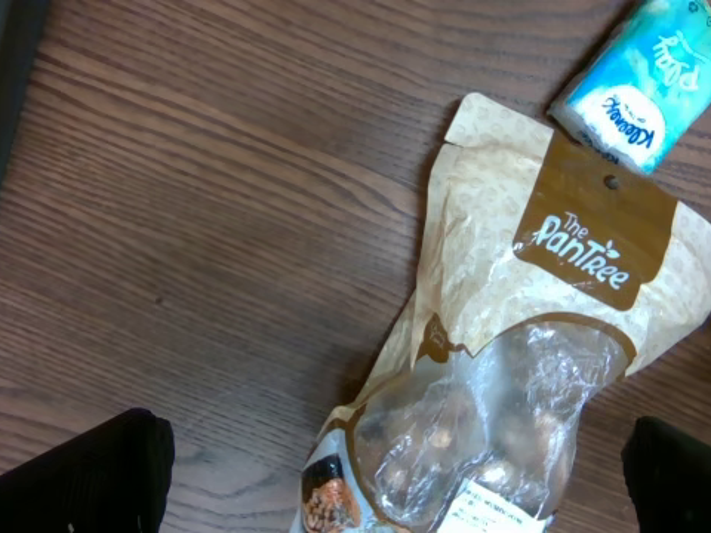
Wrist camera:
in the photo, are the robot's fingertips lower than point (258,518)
no
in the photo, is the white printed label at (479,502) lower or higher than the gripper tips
lower
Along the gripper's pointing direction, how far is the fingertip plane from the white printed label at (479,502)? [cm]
7.6cm
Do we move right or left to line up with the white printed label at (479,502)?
right
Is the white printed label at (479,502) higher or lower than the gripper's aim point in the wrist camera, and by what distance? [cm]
11.7cm down
